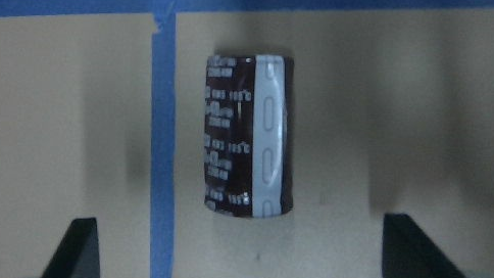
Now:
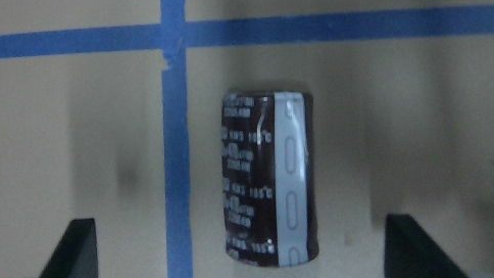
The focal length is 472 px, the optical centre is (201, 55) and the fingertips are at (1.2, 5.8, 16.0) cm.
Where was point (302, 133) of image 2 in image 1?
[281, 93]
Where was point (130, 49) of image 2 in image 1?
[122, 12]
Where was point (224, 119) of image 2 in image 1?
[208, 79]
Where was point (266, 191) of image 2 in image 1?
[244, 147]
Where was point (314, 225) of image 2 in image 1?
[289, 182]
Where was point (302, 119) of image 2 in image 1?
[282, 80]
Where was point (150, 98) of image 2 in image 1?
[140, 60]
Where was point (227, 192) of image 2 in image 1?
[207, 148]
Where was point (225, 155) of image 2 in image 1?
[207, 113]
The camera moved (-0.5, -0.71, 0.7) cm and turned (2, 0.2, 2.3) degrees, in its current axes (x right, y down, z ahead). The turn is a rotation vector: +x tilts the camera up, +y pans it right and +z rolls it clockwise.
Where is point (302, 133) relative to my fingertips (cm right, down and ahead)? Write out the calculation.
Same point in image 1: (281, 93)
Lens distortion: small
Without the rotation = (281, 93) rotated by (-2, -0.2, -2.3) degrees = (281, 106)
Shift in y = 106 - 133 = -27 px
Pixels from centre = 106 - 55 = 51 px
Depth = (focal length × move down - pixels from centre × move ahead) / shift = (472 × (-0.71) - 51 × 0.7) / (-27) = (-335.12 - 35.7) / (-27) = -370.82 / (-27) = 13.7 cm
Right of the camera = (x - centre x) × depth / focal length = (302 - 201) × 13.7 / 472 = 2.9 cm
Down from the camera = (y - centre y) × depth / focal length = (133 - 55) × 13.7 / 472 = 2.3 cm
Offset = (right, down, depth) - fingertips = (2.9, 2.3, 13.7) - (1.2, 5.8, 16.0) = (1.7, -3.5, -2.3) cm
Between the fingers? no
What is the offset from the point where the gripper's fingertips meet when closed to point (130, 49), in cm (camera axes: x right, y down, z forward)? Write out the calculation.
Same point in image 1: (122, 12)
Lens distortion: small
Without the rotation = (122, 12) rotated by (-2, -0.2, -2.3) degrees = (119, 32)
Shift in y = 32 - 49 = -17 px
Pixels from centre = 32 - 55 = -23 px
Depth = (focal length × move down - pixels from centre × move ahead) / shift = (472 × (-0.71) - (-23) × 0.7) / (-17) = (-335.12 - (-16.1)) / (-17) = -319.02 / (-17) = 18.8 cm
Right of the camera = (x - centre x) × depth / focal length = (130 - 201) × 18.8 / 472 = -2.8 cm
Down from the camera = (y - centre y) × depth / focal length = (49 - 55) × 18.8 / 472 = -0.2 cm
Offset = (right, down, depth) - fingertips = (-2.8, -0.2, 18.8) - (1.2, 5.8, 16.0) = (-4.0, -6.0, 2.8) cm
Between the fingers? no
